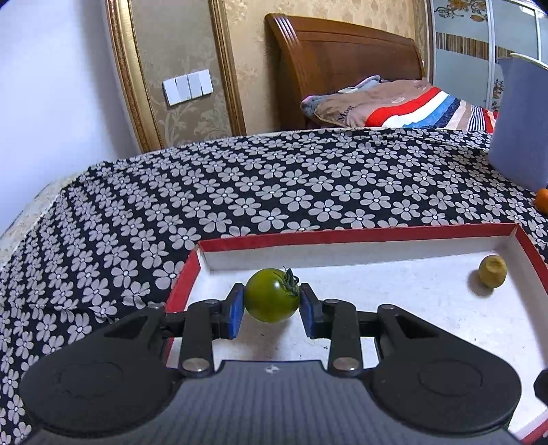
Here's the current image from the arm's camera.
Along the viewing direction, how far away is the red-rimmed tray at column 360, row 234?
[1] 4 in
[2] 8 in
[2]
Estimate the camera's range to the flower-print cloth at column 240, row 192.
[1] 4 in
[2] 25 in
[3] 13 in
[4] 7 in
[3]
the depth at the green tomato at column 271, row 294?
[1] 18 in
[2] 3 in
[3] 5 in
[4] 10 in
[3]
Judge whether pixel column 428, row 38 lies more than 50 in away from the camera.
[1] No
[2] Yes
[2]
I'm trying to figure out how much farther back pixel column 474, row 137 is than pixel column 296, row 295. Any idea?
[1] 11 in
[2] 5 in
[1]
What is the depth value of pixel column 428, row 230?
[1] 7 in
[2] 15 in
[1]
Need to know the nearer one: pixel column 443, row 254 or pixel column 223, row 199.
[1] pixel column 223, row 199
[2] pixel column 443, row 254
[2]
